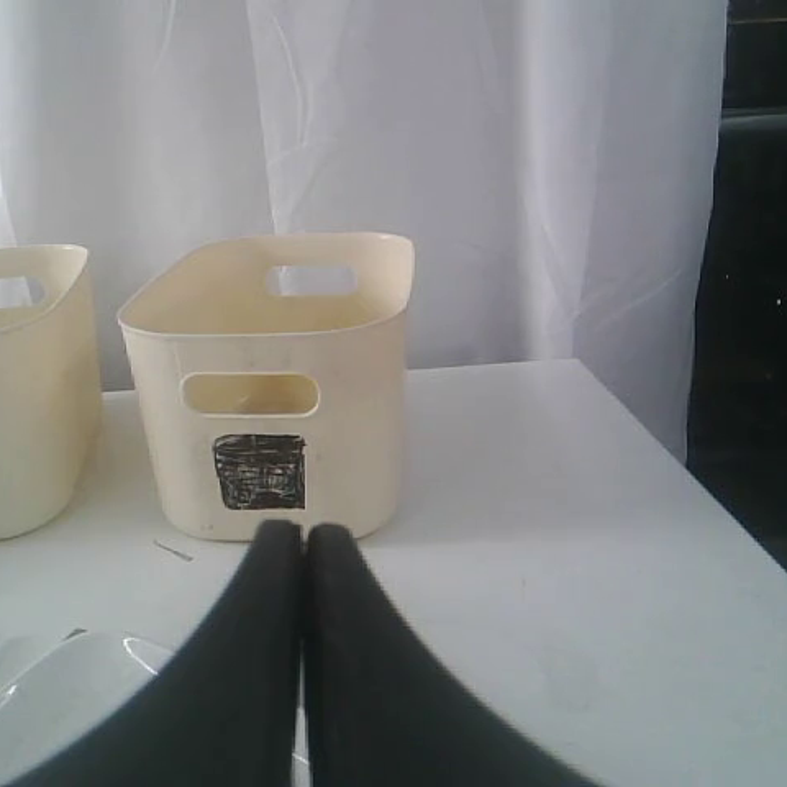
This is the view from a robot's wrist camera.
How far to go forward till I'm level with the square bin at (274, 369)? 12.9 in
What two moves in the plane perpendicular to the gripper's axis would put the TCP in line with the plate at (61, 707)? 4.6 in left, then 9.0 in down
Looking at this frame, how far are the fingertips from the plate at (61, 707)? 13.3 in
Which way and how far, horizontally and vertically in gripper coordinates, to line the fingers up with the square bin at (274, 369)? 0.5 in left, then 3.6 in down
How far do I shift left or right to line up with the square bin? 0.5 in left
